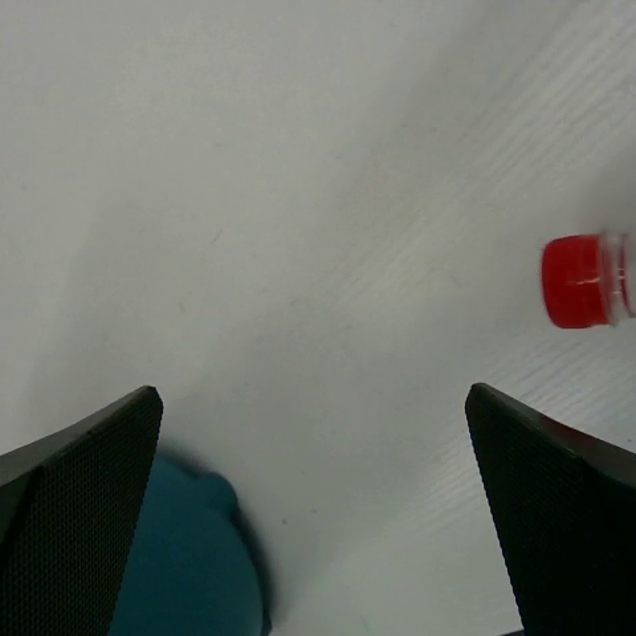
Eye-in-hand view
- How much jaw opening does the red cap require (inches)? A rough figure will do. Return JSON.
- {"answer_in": 1}
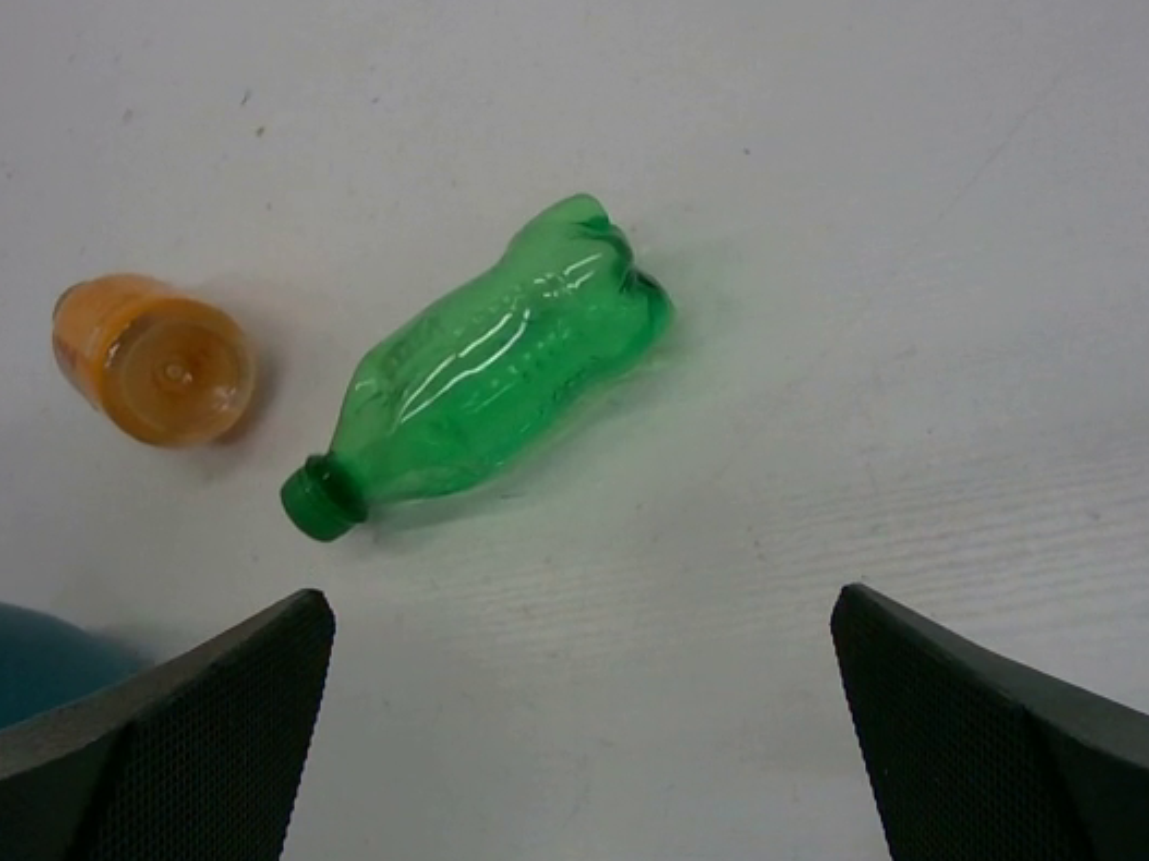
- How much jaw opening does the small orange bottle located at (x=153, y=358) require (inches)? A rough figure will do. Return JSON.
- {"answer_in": 2}
